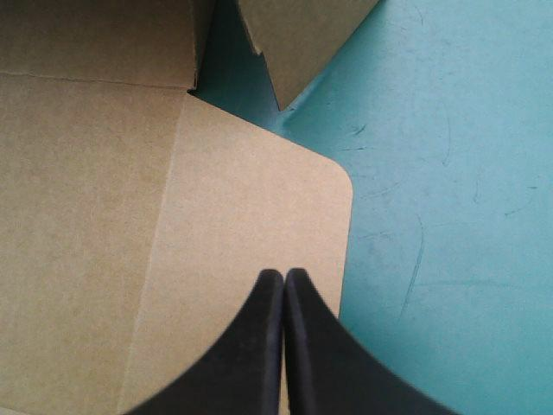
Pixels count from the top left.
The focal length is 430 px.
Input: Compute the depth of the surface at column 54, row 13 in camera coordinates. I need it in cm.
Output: 26.3 cm or so.
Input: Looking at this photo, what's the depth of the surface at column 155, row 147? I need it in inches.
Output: Around 9.3 in.
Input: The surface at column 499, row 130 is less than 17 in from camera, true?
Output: yes
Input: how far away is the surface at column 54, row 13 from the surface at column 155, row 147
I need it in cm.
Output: Estimated: 11.1 cm.
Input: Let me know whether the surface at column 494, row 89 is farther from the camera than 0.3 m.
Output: no
